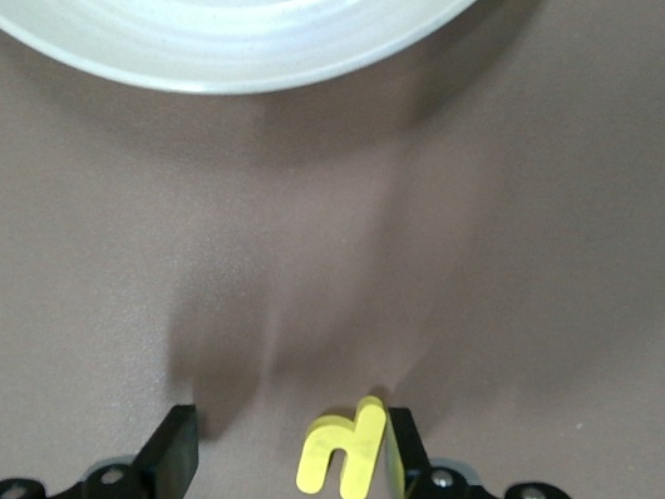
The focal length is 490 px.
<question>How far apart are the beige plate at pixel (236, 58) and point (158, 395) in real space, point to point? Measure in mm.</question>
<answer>~109 mm</answer>
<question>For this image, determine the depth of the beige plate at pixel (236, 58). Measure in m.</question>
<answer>~0.131 m</answer>
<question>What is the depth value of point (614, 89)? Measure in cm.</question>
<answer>~14.4 cm</answer>
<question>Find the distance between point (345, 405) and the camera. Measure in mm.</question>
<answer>~158 mm</answer>
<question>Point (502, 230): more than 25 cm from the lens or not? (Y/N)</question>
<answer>N</answer>
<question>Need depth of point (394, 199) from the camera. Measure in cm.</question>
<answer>~15.0 cm</answer>
